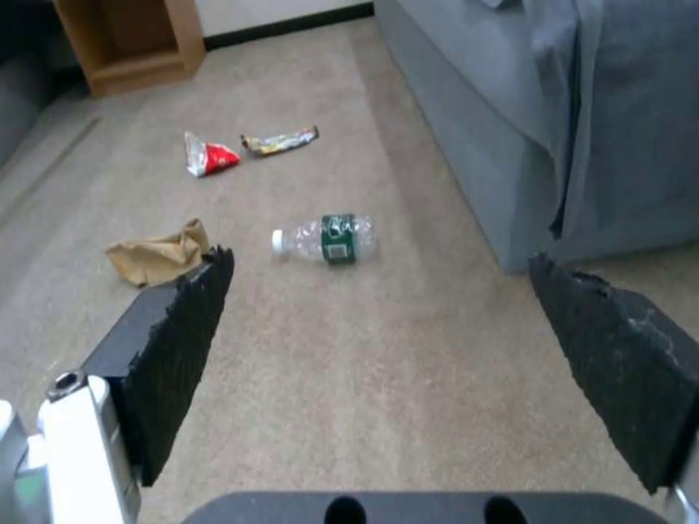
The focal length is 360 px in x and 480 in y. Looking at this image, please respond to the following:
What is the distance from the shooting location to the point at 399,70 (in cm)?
117.2

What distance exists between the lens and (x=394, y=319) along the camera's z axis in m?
0.522

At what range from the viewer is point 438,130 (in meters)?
0.801

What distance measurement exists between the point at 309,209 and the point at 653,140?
21.22 inches

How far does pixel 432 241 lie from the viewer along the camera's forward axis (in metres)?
0.620

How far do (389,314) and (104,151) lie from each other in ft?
3.379

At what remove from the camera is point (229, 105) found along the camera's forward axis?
3.881ft

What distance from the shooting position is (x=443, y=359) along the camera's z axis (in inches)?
18.49

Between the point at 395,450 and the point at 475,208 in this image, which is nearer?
the point at 395,450

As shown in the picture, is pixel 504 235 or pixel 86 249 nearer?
pixel 504 235

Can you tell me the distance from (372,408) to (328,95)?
2.854ft

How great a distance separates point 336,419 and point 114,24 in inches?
69.51

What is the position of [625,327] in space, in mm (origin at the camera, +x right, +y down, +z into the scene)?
(65, 11, 84)

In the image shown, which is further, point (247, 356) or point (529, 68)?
point (247, 356)

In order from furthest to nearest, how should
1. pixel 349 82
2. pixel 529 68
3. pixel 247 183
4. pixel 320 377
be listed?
1. pixel 349 82
2. pixel 247 183
3. pixel 320 377
4. pixel 529 68

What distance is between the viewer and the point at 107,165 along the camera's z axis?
39.68 inches

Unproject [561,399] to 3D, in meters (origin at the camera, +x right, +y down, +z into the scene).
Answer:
(0.248, 0.120, 0.415)

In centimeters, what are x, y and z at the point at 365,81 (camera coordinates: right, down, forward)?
(4.8, -44.1, 115.1)

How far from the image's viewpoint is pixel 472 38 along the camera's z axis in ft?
1.635

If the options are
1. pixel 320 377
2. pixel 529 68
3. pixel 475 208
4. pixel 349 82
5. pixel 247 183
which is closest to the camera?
pixel 529 68

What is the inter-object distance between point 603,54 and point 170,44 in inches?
66.43

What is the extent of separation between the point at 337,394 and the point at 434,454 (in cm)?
13.1

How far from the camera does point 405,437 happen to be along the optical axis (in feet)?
1.347
